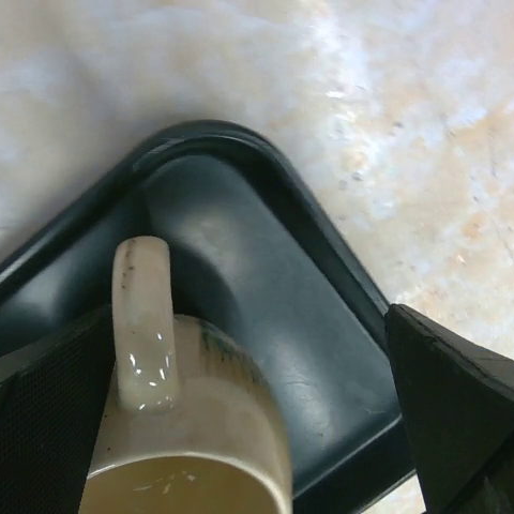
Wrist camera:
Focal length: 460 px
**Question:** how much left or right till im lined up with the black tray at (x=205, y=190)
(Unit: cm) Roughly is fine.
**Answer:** Close to 2 cm left.

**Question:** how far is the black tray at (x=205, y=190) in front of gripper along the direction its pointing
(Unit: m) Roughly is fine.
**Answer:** 0.06 m or so.

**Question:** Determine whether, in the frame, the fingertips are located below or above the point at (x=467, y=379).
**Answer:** The fingertips appear above the point at (x=467, y=379) in the frame.

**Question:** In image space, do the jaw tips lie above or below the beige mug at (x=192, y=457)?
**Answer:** The jaw tips appear above the beige mug at (x=192, y=457) in the camera image.

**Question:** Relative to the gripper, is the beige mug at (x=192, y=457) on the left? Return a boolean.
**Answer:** True

